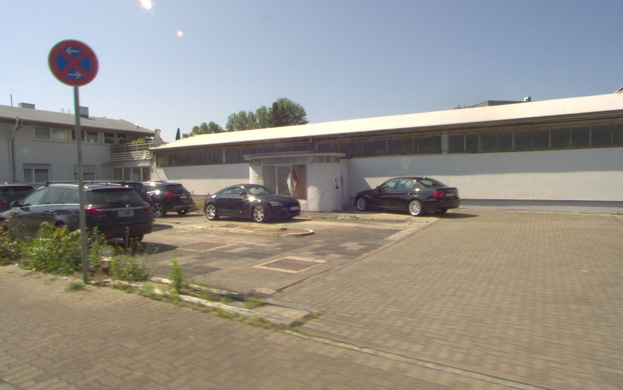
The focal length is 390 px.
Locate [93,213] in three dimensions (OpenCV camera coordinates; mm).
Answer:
(-4505, 361, 7861)

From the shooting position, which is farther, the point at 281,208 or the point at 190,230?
the point at 281,208

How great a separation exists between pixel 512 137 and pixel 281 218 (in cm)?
988

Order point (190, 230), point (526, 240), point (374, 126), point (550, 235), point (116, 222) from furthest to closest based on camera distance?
1. point (374, 126)
2. point (190, 230)
3. point (550, 235)
4. point (526, 240)
5. point (116, 222)

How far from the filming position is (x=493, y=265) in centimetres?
690

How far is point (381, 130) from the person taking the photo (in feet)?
60.2

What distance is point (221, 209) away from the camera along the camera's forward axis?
14461 mm

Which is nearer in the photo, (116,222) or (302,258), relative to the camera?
(302,258)

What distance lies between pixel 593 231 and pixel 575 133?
5.30 m

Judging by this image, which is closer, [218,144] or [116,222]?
[116,222]

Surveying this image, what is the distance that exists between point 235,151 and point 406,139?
1070 cm

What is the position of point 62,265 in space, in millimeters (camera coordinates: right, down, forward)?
(-3870, 1046, 5904)

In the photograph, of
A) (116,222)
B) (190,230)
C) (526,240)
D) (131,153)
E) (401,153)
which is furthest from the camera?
(131,153)

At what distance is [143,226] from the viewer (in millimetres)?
8602

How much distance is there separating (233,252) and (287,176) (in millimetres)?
11737

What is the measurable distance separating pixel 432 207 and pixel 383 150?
5273mm

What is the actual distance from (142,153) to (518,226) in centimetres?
2388

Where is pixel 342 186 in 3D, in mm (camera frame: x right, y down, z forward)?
(1496, -412, 18931)

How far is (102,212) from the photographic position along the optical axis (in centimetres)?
796

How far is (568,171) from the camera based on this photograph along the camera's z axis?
14.9 metres

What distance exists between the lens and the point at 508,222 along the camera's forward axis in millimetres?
12843

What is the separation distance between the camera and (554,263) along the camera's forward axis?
7018mm

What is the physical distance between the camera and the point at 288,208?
13525 mm
